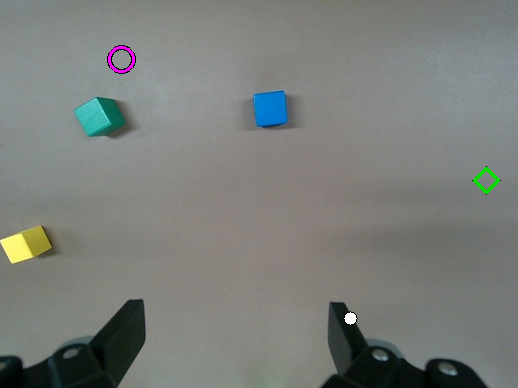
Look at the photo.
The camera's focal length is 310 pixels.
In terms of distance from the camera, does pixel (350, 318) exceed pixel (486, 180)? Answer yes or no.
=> no
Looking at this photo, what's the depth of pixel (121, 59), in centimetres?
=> The camera is 53.4 centimetres from pixel (121, 59).
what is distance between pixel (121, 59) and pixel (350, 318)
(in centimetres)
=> I'd say 56.8 centimetres.
